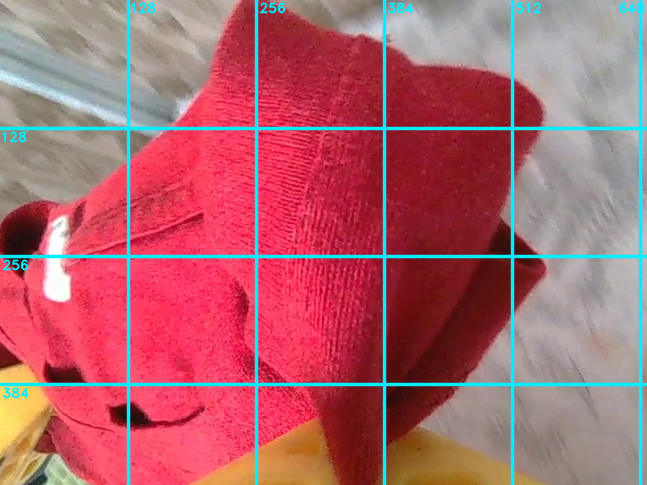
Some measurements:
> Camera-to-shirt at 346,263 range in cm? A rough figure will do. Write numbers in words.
six centimetres
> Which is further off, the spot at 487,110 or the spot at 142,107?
the spot at 142,107
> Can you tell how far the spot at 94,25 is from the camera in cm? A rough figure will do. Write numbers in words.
fifty-nine centimetres
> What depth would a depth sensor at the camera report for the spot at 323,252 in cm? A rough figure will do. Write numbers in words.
six centimetres
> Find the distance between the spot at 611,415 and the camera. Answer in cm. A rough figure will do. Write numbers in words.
twenty-four centimetres
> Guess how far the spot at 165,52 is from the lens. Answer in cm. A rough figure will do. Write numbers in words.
sixty-three centimetres
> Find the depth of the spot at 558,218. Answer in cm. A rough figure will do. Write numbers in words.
twenty-eight centimetres
